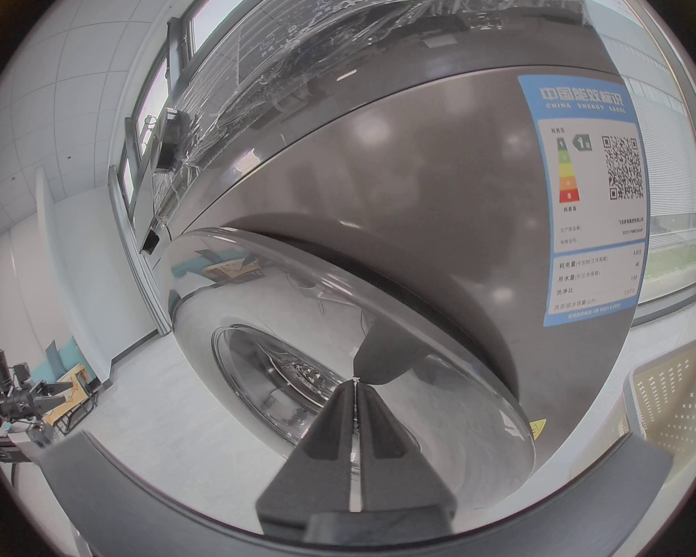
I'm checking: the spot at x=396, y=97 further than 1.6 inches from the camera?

Yes.

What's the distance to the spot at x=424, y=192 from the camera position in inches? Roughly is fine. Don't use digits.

Three inches.

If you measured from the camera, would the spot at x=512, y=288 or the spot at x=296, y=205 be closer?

The spot at x=512, y=288.

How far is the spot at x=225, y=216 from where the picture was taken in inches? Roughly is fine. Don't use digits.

Five inches.

